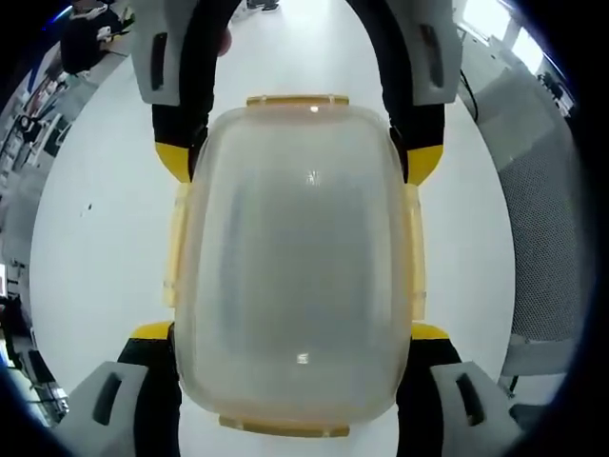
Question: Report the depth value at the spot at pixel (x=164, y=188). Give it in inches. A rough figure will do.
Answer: Roughly 7 inches.

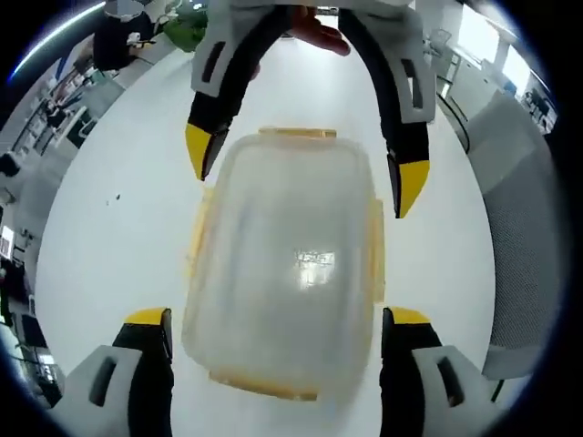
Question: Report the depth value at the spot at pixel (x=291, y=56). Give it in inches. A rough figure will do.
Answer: Roughly 14 inches.

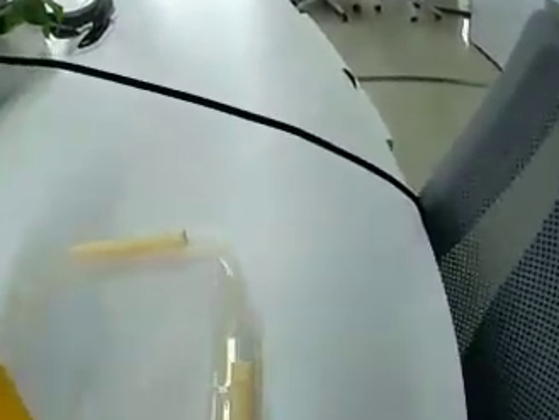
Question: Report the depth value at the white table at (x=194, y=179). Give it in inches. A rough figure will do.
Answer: Roughly 11 inches.

